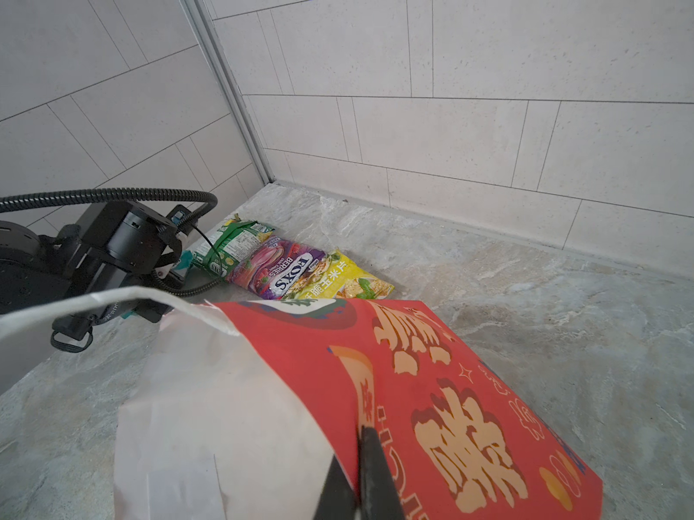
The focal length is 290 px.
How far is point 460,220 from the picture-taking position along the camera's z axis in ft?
1.882

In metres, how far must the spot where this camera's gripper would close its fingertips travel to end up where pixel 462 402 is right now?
0.088

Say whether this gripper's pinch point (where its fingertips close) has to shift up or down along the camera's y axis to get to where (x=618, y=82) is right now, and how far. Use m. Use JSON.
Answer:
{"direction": "up", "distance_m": 0.246}

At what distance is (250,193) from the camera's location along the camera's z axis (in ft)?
2.889

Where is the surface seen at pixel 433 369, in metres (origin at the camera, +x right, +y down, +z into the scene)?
(0.049, 0.058, 0.158)

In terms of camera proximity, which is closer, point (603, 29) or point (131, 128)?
point (603, 29)

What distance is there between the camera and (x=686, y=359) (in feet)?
1.024

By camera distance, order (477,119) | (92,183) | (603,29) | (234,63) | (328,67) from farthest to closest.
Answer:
(234,63), (92,183), (328,67), (477,119), (603,29)

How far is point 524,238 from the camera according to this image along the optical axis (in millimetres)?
510

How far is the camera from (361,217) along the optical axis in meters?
0.642

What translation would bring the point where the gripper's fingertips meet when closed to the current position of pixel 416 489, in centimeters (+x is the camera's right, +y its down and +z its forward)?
(2.1, 1.6, 0.1)

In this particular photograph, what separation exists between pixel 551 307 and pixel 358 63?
47.8 centimetres

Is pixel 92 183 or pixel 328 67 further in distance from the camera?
pixel 92 183

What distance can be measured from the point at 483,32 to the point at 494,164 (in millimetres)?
168

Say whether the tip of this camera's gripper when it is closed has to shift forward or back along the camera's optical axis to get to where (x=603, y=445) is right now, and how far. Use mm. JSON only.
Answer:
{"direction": "forward", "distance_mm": 185}

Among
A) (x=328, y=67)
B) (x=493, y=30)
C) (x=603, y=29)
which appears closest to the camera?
(x=603, y=29)

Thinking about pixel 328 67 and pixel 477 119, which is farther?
pixel 328 67

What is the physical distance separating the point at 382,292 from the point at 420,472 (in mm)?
352

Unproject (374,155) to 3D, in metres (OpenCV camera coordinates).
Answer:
(0.059, -0.200, 0.616)

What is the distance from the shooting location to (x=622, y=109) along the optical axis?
0.344m

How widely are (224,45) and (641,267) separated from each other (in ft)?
2.909

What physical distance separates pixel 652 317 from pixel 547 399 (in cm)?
18.5

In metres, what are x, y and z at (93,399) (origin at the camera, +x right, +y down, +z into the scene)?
(-0.401, 0.208, 0.467)

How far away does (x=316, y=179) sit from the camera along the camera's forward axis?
0.781 m

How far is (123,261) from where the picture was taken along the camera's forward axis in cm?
30.7

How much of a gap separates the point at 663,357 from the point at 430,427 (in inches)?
15.34

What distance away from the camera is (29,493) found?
1.267 feet
